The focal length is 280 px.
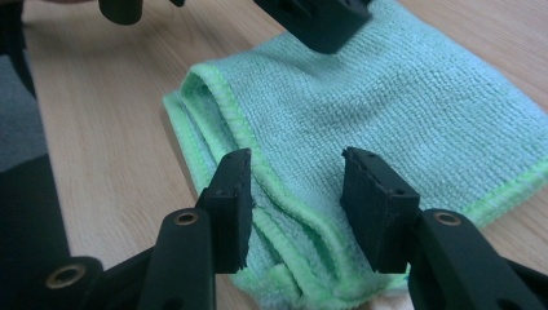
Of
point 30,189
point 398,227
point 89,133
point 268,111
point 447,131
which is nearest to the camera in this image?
point 398,227

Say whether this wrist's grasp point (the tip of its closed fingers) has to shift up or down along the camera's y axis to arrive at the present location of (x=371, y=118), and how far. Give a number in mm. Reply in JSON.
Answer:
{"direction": "up", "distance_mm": 19}

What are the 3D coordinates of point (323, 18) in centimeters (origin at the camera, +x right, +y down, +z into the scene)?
(1.8, -5.0, 10.3)

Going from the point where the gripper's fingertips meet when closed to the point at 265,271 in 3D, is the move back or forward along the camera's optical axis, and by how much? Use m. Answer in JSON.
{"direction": "back", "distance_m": 0.029}

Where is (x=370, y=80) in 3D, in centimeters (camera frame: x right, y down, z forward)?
(3.5, -2.7, 10.1)

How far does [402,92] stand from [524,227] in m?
0.073

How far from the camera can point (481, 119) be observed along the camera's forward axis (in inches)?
3.51

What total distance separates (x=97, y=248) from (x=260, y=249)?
73mm

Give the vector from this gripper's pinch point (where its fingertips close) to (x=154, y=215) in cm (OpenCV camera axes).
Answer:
(-6.0, 2.0, 0.9)

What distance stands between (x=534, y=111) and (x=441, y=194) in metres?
0.039

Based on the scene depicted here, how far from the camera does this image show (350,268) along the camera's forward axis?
0.077 m

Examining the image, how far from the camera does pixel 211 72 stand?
0.124m

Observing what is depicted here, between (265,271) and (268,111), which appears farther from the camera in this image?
(268,111)

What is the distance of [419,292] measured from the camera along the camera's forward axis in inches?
2.52

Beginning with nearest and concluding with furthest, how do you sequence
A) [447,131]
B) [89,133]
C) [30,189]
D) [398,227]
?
[398,227]
[447,131]
[89,133]
[30,189]

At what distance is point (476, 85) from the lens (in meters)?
0.092

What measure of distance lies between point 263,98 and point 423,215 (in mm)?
75

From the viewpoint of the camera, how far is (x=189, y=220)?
66 millimetres

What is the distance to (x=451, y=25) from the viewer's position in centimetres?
18.3

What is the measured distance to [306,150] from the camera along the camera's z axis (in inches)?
3.99

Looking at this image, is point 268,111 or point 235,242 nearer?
point 235,242

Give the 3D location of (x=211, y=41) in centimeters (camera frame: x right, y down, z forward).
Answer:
(-4.2, -7.6, 18.9)

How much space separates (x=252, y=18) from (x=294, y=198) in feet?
0.518

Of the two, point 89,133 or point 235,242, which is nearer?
point 235,242

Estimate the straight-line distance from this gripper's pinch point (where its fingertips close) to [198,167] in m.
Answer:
0.039

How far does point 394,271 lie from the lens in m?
0.070

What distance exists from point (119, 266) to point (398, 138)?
3.46 inches
